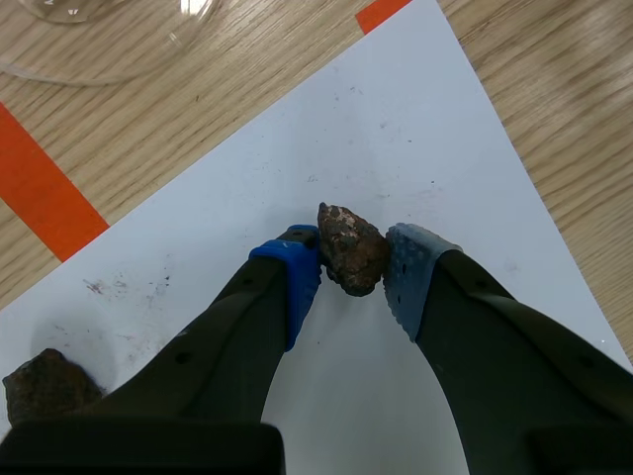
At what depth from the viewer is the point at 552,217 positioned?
0.423ft

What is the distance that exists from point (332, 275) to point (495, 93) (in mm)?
77

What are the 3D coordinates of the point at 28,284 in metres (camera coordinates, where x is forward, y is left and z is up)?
(0.123, 0.093, -0.013)

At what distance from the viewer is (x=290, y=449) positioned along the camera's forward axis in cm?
14.5

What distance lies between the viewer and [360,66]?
113 millimetres

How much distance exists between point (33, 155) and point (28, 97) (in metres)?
0.016

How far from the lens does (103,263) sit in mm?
123

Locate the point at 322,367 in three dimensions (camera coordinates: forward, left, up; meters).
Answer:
(0.137, -0.001, -0.043)

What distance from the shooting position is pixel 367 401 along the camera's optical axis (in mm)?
142

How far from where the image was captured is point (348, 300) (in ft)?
0.432

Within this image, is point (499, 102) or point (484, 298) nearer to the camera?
point (484, 298)

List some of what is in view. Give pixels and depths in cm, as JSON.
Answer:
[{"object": "white paper sheet", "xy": [415, 119], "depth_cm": 11.8}]

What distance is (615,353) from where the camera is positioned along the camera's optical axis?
0.470ft

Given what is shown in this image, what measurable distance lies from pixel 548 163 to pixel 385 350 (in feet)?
0.270

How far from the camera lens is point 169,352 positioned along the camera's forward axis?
7.7 centimetres

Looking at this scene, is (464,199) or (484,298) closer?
(484,298)

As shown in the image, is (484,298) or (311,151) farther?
(311,151)

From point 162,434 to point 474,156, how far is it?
11.3 centimetres
